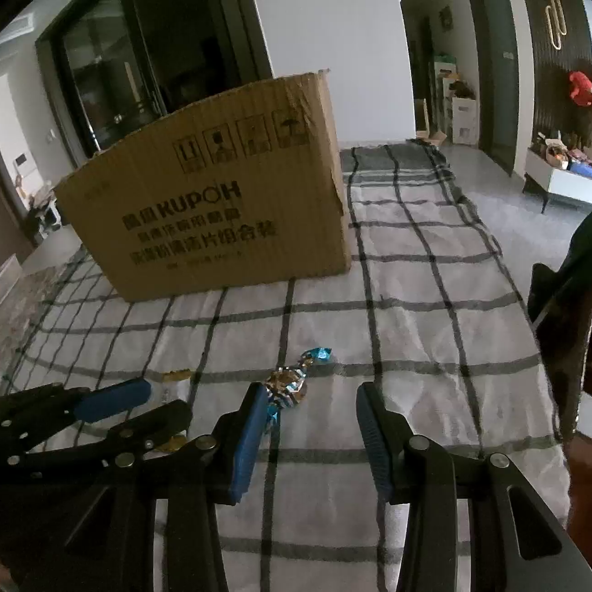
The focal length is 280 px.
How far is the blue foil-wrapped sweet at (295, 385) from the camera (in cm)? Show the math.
True size ≈ 2.2 cm
Edges: (279, 367), (305, 395)
Apparent size = √((305 − 279)² + (395 − 367)²) = 38 px
Depth = focal length × true size / apparent size = 280 × 2.2 / 38 = 16.2 cm
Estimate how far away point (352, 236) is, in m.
0.253
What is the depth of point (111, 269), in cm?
21.0
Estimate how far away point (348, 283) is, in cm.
21.1
